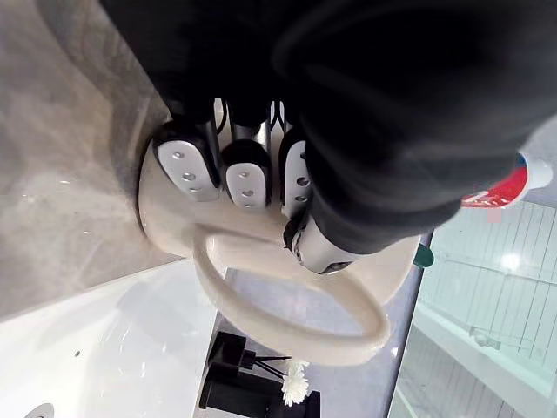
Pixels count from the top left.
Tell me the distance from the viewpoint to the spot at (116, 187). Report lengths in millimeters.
110 mm

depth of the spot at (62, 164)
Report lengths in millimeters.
84 mm

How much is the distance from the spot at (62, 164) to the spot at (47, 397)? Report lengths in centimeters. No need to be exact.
28 cm

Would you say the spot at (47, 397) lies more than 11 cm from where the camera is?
yes

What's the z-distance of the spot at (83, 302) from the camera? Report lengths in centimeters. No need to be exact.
24 cm

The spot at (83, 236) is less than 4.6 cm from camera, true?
no

